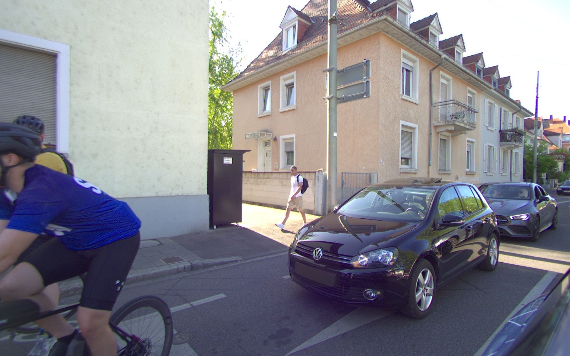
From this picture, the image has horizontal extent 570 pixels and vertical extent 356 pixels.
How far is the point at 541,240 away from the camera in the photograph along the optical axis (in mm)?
7065

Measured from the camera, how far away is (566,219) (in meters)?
10.6

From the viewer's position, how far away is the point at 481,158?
2019 centimetres

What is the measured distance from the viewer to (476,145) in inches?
774

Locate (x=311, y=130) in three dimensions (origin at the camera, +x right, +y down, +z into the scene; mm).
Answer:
(1537, -2176, 15040)

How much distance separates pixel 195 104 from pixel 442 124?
13612 mm

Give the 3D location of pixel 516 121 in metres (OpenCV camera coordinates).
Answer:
(20.73, -4.50, 25.96)

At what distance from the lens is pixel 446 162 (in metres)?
17.0

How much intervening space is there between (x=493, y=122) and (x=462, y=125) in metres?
9.06

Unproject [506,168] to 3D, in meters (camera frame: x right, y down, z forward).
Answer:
(19.10, -0.51, 25.01)

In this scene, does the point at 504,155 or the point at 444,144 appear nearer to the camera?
the point at 444,144

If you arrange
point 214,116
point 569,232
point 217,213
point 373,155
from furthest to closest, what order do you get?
point 214,116 → point 373,155 → point 569,232 → point 217,213

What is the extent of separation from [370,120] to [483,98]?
13217mm

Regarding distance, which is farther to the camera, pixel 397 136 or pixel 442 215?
pixel 397 136

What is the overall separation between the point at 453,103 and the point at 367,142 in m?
8.04

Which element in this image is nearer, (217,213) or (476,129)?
(217,213)

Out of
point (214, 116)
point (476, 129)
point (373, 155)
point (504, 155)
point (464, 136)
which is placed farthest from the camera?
point (214, 116)

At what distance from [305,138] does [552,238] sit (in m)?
10.3

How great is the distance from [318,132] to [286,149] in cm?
276

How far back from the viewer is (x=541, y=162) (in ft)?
102

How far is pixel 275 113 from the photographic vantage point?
1726cm

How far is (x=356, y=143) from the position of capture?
1300 centimetres

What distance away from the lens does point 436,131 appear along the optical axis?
15498mm
